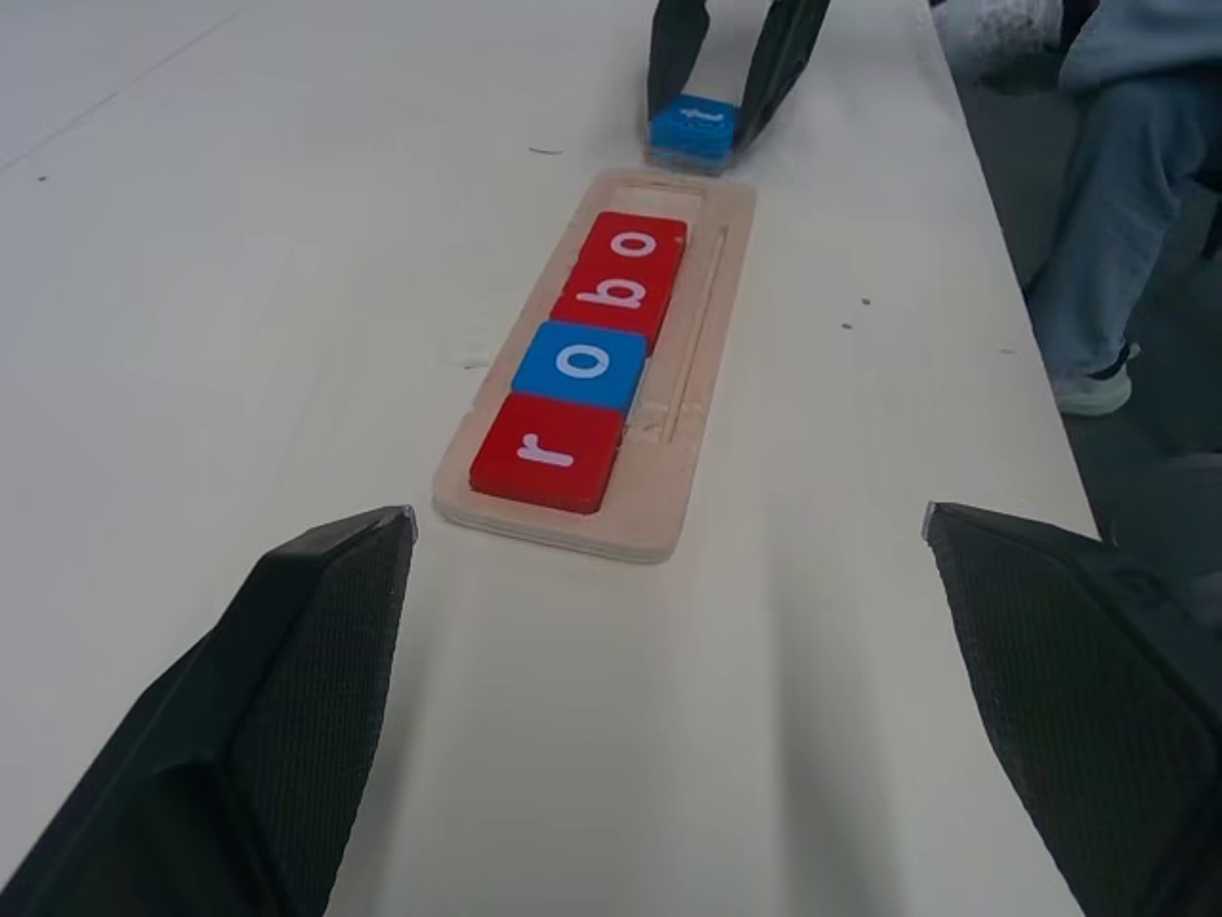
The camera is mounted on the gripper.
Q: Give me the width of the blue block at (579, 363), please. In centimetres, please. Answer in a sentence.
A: A gripper closing on the blue block at (579, 363) needs an opening of about 3.2 cm.
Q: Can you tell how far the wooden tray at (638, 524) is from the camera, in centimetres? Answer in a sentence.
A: The distance between the lens and the wooden tray at (638, 524) is 18.5 cm.
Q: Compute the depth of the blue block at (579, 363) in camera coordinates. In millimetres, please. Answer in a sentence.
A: The depth of the blue block at (579, 363) is 212 mm.
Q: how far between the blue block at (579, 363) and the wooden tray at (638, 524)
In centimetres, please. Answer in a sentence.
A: The 3D distance between the blue block at (579, 363) and the wooden tray at (638, 524) comes to 5.3 cm.
